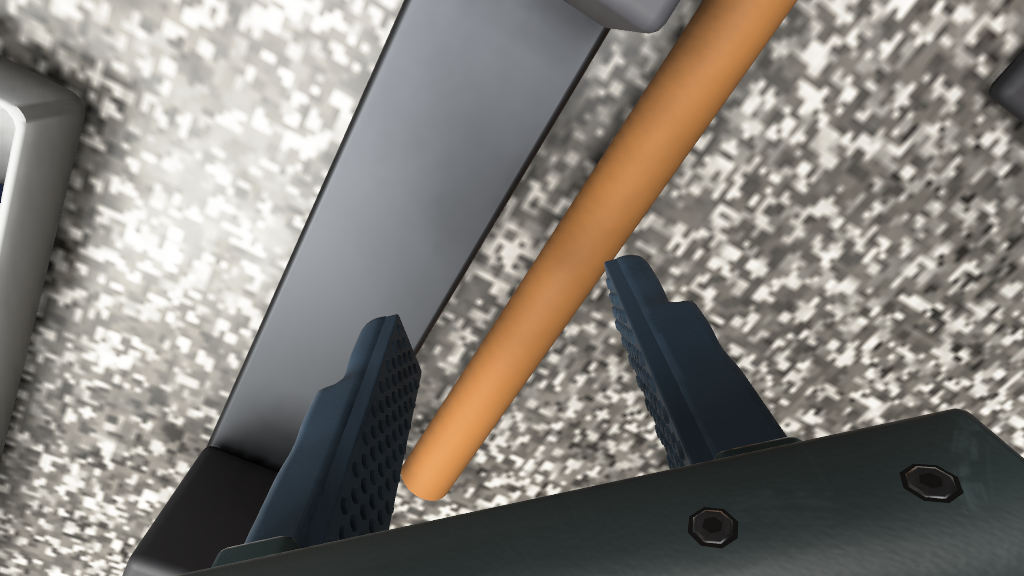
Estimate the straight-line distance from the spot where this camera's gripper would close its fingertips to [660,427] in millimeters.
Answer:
59

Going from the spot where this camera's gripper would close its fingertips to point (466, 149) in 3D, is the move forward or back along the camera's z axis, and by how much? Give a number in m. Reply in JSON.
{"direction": "forward", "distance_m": 0.038}

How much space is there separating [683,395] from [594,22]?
12.9 cm

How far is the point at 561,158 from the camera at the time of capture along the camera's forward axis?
8.06 inches

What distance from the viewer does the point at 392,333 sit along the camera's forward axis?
5.58 inches

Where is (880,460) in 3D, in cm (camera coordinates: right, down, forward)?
(3.7, 1.8, 5.7)

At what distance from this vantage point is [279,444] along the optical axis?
24.5cm

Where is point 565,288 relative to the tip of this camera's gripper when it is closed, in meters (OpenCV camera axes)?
(0.020, -0.008, 0.049)

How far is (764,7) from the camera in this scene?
16.3 cm

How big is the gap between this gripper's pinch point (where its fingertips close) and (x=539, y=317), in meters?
0.06

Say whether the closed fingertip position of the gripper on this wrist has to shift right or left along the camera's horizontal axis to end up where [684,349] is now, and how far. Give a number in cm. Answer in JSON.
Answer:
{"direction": "right", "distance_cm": 3.2}

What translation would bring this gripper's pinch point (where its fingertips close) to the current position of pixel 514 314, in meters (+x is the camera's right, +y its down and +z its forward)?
(0.002, 0.002, 0.059)

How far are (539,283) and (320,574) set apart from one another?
5.85 inches

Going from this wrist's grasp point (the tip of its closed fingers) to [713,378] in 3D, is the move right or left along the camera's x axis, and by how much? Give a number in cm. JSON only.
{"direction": "right", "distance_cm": 3.4}

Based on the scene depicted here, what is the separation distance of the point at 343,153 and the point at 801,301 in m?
0.19

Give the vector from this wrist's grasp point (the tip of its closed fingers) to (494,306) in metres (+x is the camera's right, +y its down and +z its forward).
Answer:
(-0.006, -0.001, 0.078)

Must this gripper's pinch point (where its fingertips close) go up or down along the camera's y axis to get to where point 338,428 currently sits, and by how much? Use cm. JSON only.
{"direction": "down", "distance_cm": 1.9}

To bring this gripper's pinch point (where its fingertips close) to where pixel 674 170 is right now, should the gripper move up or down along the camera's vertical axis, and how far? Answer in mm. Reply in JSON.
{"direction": "up", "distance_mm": 48}

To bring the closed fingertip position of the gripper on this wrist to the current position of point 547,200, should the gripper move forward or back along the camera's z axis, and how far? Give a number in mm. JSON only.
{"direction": "forward", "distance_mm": 59}

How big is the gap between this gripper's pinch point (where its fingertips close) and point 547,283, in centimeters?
5.3
